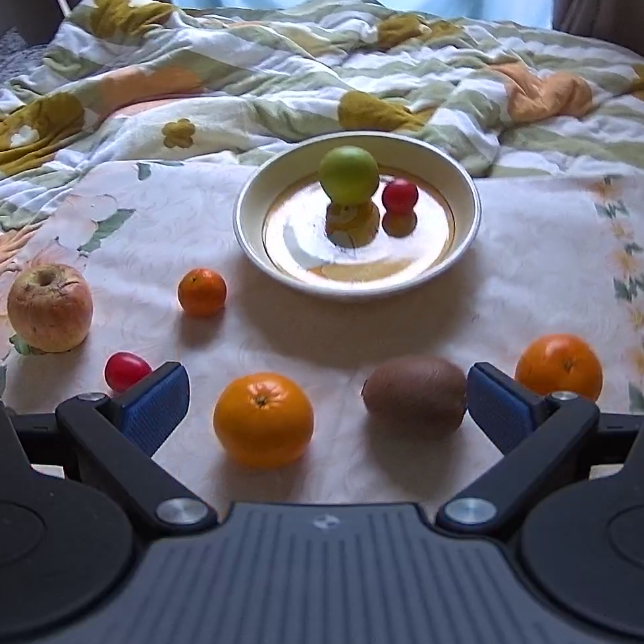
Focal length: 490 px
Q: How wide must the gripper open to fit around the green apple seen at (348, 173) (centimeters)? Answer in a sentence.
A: To fit around the green apple seen at (348, 173), the fingers should spread 5.0 centimeters.
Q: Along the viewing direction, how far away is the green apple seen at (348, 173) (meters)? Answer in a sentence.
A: The green apple seen at (348, 173) lies at roughly 0.393 meters from the camera.
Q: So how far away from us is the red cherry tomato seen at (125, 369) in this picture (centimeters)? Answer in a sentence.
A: The range from the camera to the red cherry tomato seen at (125, 369) is 30.5 centimeters.
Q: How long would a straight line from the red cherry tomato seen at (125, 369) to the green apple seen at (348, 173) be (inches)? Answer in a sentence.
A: The real-world distance between the red cherry tomato seen at (125, 369) and the green apple seen at (348, 173) is approximately 8.9 inches.
